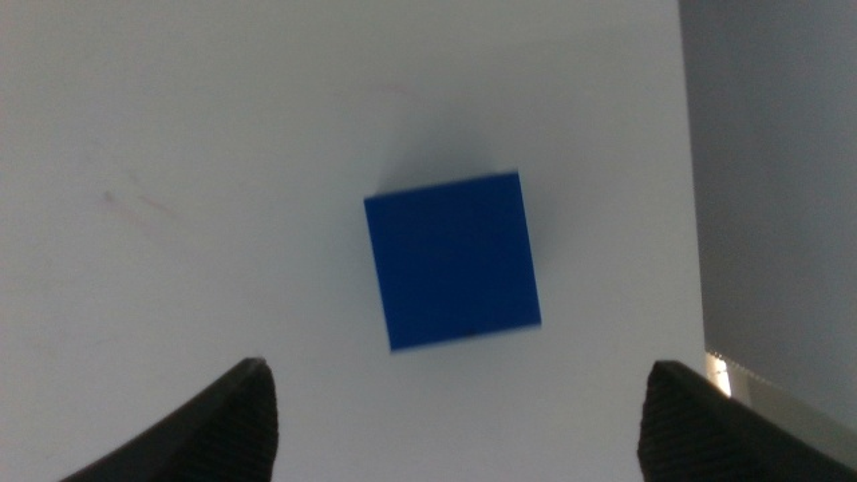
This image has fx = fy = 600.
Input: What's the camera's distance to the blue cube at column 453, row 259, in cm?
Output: The depth is 18.8 cm.
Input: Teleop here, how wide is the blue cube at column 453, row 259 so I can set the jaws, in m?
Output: That'd be about 0.049 m.
